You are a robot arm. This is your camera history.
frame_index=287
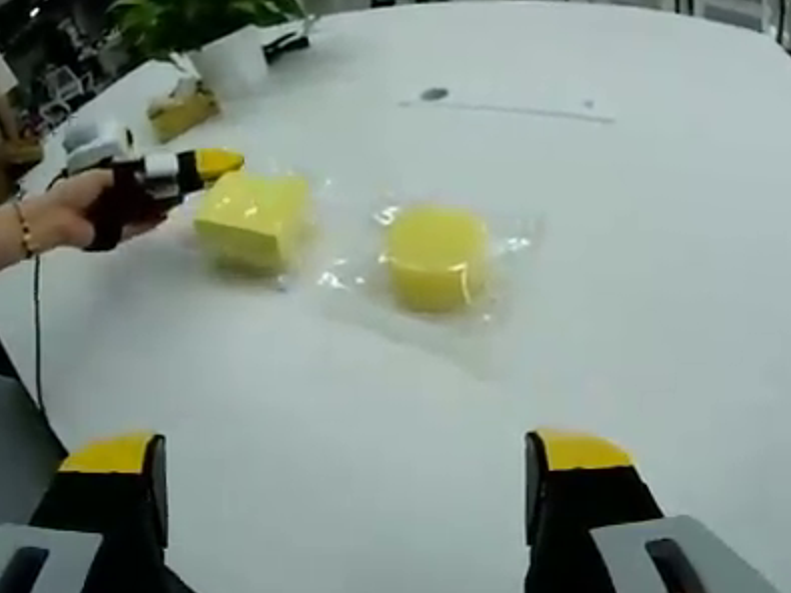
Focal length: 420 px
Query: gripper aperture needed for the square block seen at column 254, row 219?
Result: 11.3 cm
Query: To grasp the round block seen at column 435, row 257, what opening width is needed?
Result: 7.3 cm
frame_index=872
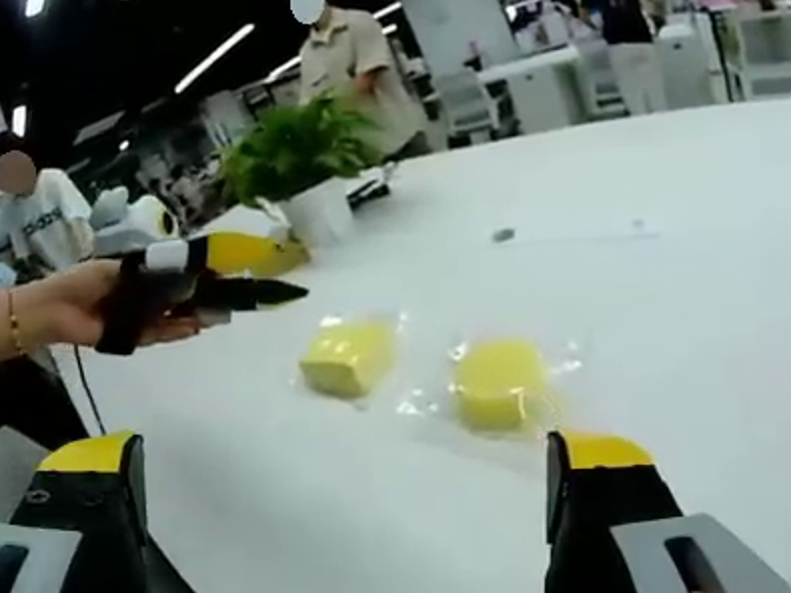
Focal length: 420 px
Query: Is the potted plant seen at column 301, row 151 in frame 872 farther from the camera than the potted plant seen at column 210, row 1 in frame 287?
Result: yes
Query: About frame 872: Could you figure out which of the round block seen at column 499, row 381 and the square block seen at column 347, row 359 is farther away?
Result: the square block
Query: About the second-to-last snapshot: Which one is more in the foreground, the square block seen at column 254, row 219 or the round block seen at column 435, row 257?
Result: the round block
